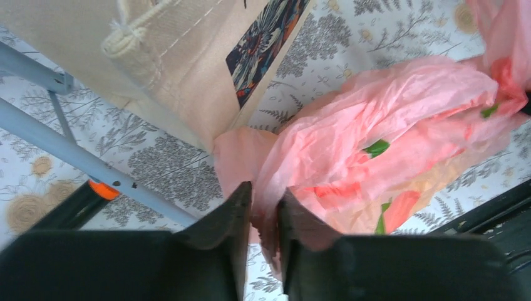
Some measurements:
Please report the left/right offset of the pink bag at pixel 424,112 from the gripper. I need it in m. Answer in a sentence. The left/right gap between the gripper fingers and the pink bag at pixel 424,112 measures 0.104m right.
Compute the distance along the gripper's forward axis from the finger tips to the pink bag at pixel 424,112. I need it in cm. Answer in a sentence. The fingertips would draw even with the pink bag at pixel 424,112 after a forward move of 5.0cm.
